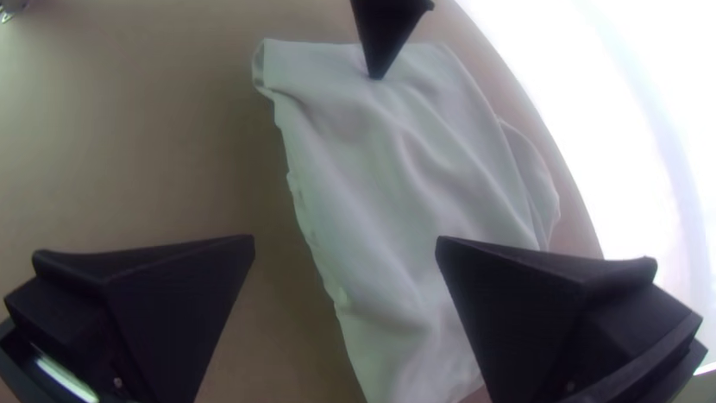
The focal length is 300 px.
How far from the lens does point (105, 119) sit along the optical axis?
160 millimetres

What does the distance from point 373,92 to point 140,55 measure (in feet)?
0.679

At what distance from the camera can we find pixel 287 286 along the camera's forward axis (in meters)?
0.184

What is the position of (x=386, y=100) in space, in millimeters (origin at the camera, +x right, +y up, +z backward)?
(20, 67, -190)

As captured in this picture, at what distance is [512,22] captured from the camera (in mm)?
381

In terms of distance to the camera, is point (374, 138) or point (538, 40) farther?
point (538, 40)

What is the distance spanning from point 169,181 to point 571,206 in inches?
17.75

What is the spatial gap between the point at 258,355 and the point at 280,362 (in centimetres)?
1.5

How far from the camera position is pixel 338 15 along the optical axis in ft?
0.910

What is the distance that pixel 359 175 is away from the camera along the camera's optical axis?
0.569 ft

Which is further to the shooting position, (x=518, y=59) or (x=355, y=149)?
(x=518, y=59)

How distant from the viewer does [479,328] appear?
8.0cm

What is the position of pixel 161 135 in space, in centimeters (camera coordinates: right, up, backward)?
(-14.2, 4.5, -17.7)

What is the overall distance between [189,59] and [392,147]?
0.609ft

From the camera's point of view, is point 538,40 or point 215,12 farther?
point 538,40

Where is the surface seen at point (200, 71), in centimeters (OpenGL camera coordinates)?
(-13.0, 10.4, -20.1)

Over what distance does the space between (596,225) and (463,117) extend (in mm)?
363

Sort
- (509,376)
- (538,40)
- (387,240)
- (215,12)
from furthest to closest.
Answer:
(538,40) → (215,12) → (387,240) → (509,376)

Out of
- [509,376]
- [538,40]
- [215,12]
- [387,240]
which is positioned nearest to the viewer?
[509,376]

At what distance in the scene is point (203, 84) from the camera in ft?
0.654

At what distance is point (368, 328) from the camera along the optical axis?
154mm

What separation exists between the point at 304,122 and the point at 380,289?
0.105m

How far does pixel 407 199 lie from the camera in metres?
0.175
